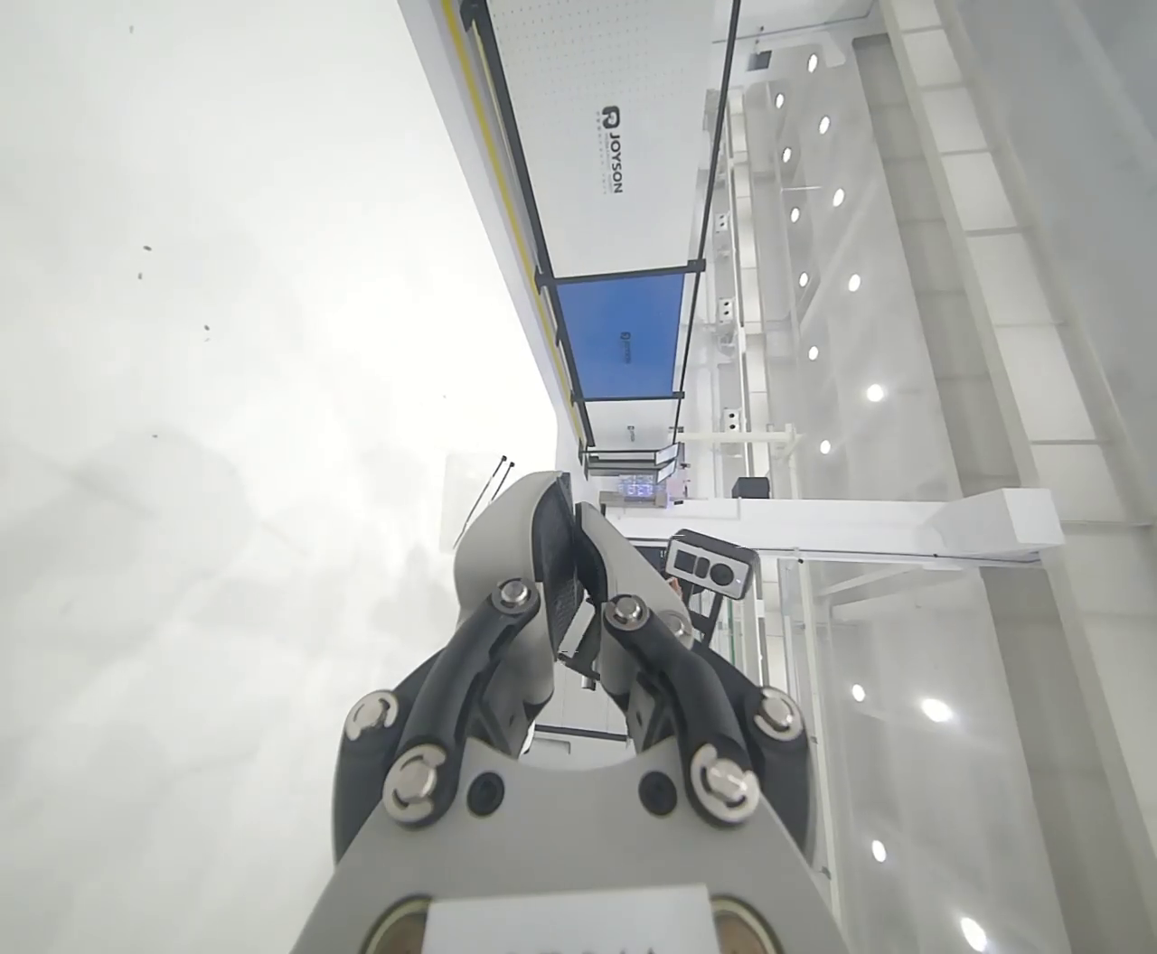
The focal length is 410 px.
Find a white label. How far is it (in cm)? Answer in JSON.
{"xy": [644, 919], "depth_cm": 4.5}
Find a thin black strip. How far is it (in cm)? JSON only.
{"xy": [536, 223], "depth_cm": 220.6}
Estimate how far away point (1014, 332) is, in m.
2.690
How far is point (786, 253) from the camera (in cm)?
469.1
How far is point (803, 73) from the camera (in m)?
4.134
